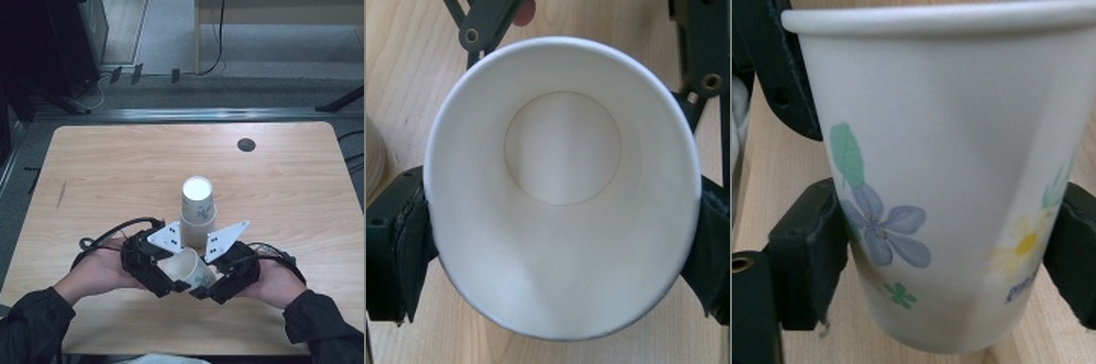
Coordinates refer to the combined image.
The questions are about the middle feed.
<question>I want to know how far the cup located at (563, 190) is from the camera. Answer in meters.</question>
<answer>0.142</answer>
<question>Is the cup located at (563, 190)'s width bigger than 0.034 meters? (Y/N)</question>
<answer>Y.</answer>
